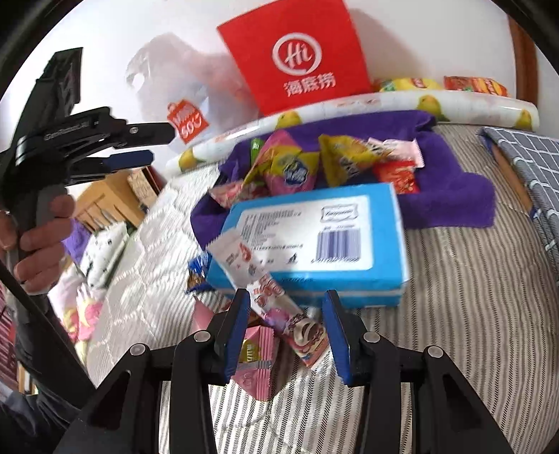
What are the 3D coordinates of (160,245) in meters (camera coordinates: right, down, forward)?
(-0.210, 0.030, 0.345)

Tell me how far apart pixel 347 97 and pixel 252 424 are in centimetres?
44.5

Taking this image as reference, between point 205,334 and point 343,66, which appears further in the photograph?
point 343,66

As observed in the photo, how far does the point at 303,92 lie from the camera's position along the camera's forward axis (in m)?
0.356

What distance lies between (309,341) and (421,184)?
0.204 metres

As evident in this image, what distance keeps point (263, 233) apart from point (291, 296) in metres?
0.055

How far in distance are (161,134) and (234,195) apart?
0.474 feet

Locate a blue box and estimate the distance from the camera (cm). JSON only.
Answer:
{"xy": [303, 225], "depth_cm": 16.6}

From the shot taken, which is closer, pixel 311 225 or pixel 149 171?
pixel 311 225

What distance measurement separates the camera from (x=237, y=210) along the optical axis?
0.688 ft

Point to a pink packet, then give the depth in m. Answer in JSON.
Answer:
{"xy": [256, 356], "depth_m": 0.129}

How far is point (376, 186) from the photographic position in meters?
0.163

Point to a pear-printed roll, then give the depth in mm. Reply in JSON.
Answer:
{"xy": [388, 103], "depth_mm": 282}

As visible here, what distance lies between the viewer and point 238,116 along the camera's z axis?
41.6 cm

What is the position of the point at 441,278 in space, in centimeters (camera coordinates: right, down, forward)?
(14.0, 4.3, 14.8)

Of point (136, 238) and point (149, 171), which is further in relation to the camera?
point (149, 171)

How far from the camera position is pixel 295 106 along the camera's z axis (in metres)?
0.383

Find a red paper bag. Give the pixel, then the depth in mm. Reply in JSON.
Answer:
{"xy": [299, 50], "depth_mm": 286}

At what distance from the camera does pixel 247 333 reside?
132mm

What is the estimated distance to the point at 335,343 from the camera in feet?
0.259

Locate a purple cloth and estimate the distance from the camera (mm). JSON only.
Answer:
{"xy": [452, 196], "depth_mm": 154}

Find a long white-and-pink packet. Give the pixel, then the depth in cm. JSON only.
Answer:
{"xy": [278, 299], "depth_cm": 13.6}

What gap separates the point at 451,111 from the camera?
245 millimetres
